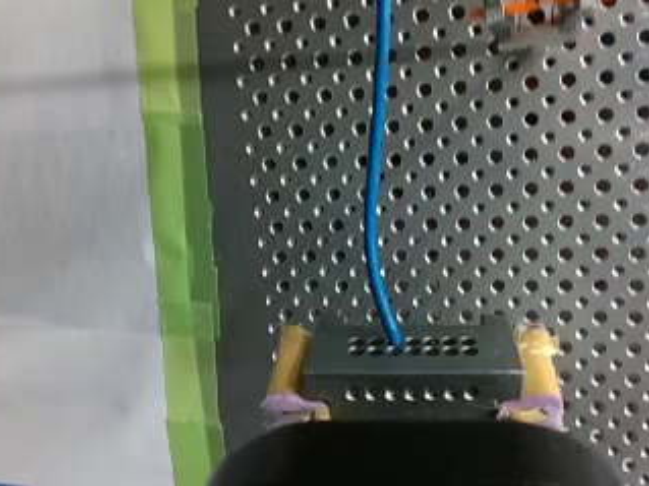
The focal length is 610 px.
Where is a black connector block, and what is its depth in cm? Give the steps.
Position in the image: (411, 383)
Endpoints: (304, 369), (519, 369)
Span in the image = 519 - 304 = 215 px
Physical span ≈ 3.6 cm
Depth = focal length · physical span / span in the image = 610 · 3.6 / 215 = 10.2 cm
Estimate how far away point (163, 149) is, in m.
0.376
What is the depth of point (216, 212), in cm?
38.0
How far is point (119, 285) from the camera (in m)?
0.407
